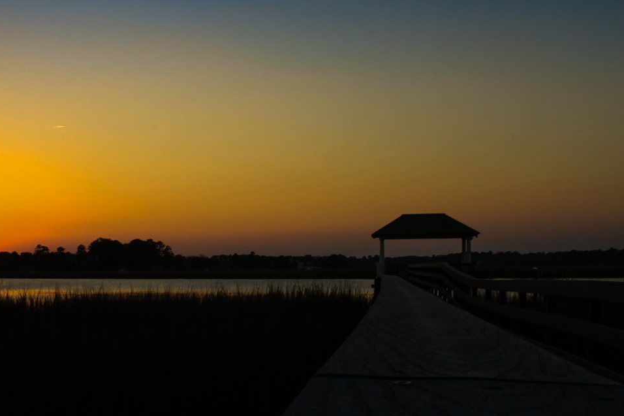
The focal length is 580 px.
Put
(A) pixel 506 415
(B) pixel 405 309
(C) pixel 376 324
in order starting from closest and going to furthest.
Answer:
1. (A) pixel 506 415
2. (C) pixel 376 324
3. (B) pixel 405 309

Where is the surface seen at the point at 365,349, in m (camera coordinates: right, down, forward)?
(0.29, 0.80, 3.29)

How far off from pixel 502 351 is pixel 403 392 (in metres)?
1.40

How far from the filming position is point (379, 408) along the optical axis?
1.97m

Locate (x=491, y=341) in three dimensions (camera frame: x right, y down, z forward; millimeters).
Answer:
(1137, 863, 3863)

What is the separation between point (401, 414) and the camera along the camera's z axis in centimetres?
191

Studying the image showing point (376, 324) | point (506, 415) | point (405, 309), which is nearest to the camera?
point (506, 415)

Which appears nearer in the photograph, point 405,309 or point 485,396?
point 485,396

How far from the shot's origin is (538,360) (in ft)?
10.3

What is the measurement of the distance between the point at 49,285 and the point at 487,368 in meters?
32.8

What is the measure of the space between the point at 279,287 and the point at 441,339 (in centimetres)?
1282

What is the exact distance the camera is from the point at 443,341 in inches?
156

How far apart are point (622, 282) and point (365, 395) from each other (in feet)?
5.25

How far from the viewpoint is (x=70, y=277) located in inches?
2537

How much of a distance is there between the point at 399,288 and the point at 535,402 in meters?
11.0

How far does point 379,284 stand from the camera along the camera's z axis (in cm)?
1758

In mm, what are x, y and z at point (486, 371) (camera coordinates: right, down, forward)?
(805, 769, 2792)

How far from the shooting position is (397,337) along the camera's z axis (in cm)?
395

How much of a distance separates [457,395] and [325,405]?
1.89ft

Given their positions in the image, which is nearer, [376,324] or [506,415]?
[506,415]

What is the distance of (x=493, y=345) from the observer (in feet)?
12.0

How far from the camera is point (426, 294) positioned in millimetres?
11618
